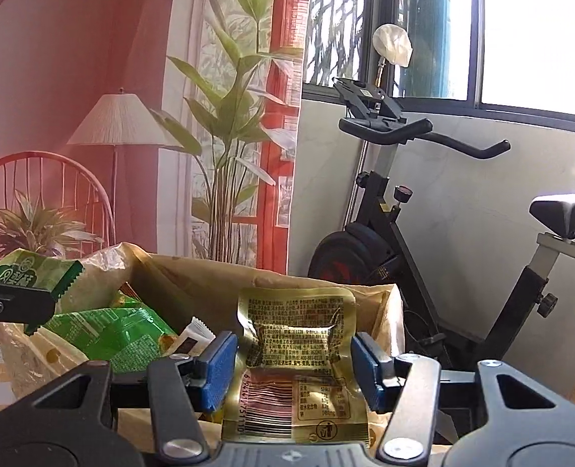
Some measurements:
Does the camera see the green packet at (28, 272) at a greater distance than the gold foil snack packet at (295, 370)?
yes
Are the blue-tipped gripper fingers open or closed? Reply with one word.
Open
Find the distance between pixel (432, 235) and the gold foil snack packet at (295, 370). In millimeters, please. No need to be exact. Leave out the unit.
1246
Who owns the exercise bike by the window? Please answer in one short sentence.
I can't tell from the photo who owns the exercise bike.
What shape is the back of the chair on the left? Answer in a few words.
A rounded arch
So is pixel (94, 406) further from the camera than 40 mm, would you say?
yes
